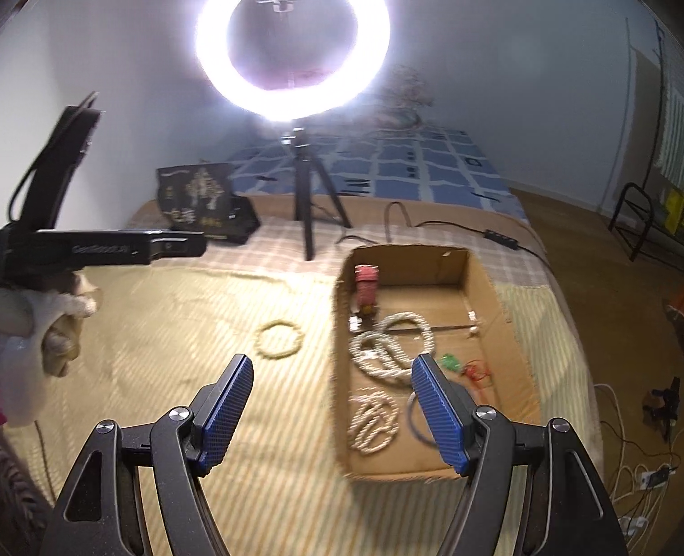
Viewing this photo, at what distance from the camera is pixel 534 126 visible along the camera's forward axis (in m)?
1.149

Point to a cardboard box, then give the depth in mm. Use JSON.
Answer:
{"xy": [483, 274], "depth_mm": 301}

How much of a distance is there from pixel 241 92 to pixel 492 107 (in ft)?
4.825

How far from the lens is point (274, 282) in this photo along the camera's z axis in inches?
15.16

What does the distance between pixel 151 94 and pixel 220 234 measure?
1.841 feet

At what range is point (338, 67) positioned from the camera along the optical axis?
28.3cm

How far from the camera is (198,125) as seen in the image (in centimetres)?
76.9

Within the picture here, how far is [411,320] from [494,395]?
0.435 feet

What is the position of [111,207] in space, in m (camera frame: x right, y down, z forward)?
(-0.586, -0.186, 0.514)

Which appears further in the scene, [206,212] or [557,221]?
[557,221]

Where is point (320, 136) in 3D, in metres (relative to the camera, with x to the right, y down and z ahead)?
(-0.084, -0.592, 1.057)

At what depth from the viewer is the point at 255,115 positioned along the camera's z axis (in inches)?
39.75

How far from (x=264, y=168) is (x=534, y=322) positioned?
0.819 m

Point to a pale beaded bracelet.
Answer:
(280, 339)

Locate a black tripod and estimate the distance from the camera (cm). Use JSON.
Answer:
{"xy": [307, 197], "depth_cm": 41.0}

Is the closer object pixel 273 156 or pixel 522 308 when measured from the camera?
pixel 522 308

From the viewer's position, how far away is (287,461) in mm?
212

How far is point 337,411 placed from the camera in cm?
20.1

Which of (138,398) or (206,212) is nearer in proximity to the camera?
(138,398)

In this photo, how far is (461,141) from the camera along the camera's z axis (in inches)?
42.26

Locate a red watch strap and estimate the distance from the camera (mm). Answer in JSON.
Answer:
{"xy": [366, 288], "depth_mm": 296}
